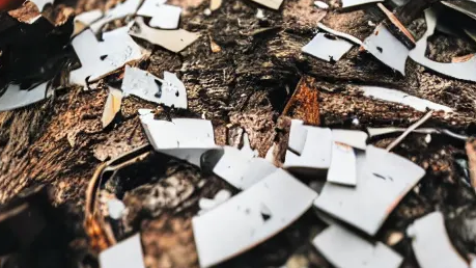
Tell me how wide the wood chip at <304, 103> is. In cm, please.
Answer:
1.1 cm
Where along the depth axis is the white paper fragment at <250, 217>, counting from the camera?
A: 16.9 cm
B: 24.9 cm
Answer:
B
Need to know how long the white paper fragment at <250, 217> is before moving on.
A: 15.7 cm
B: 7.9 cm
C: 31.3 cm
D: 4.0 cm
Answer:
D
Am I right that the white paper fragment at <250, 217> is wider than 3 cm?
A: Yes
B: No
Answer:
B
